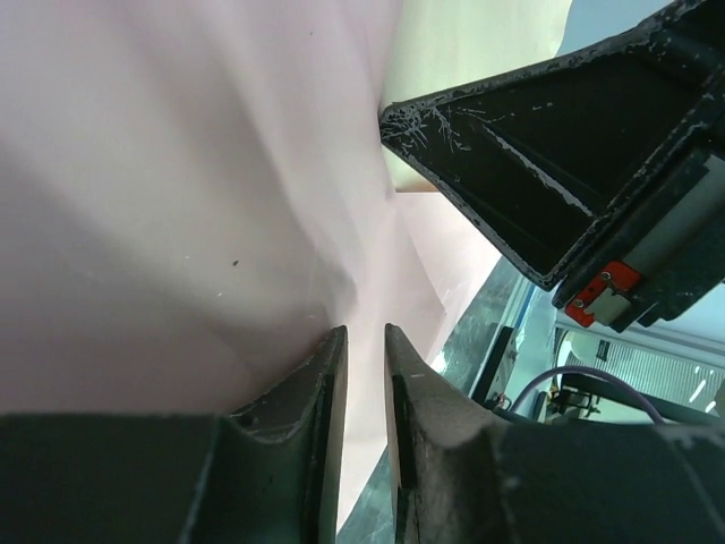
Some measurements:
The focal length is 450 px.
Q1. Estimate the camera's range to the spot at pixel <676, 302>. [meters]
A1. about 0.101 m

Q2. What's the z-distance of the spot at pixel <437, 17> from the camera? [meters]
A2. about 0.168 m

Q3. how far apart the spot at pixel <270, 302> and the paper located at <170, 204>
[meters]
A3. about 0.041 m

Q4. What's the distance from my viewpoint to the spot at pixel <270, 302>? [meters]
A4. about 0.122 m

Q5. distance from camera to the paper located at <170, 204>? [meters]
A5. about 0.091 m

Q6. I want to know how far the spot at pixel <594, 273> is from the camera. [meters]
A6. about 0.112 m

